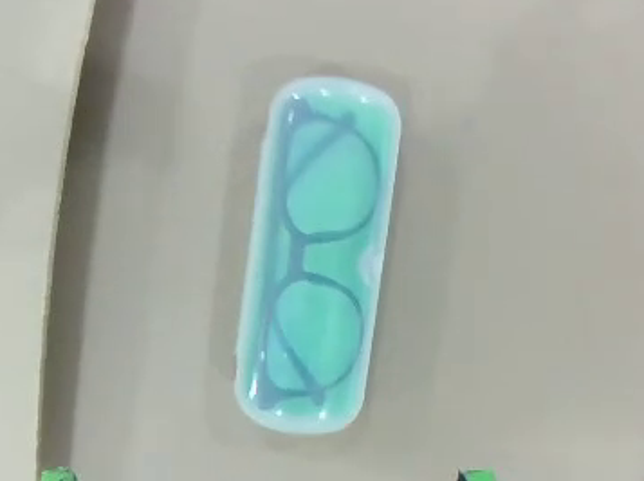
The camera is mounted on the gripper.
Q1. I need the width of the mint green case at pixel (320,258). A rough figure will do.
A1. about 6 cm

Q2. What is the length of the mint green case at pixel (320,258) at its widest or tallest, whichever is longer? A rough figure will do.
A2. about 17 cm

Q3. depth from camera for the mint green case at pixel (320,258)
A rough figure will do.
A3. about 29 cm

